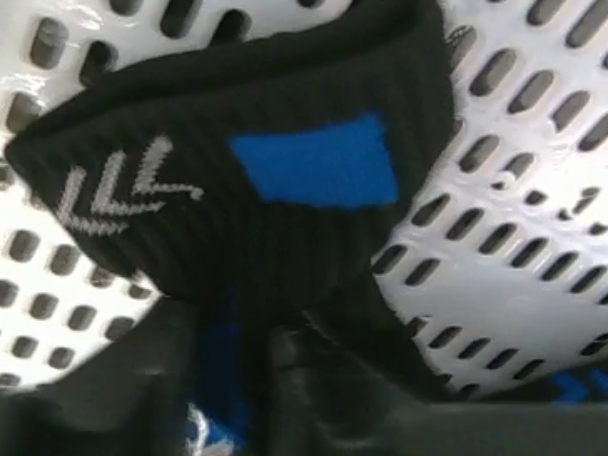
depth at the spot at pixel (253,246) (centimeters): 12
range to the spot at pixel (169,162) (centimeters): 11
the spot at pixel (281,10) depth (from camera) (centimeters): 12
measured depth of the spot at pixel (192,174) (centimeters): 11
the spot at pixel (369,319) depth estimate (centimeters): 14
the spot at pixel (597,137) depth estimate (centimeters): 15
real distance the spot at pixel (281,10) to the spot at pixel (597,137) (centimeters): 8
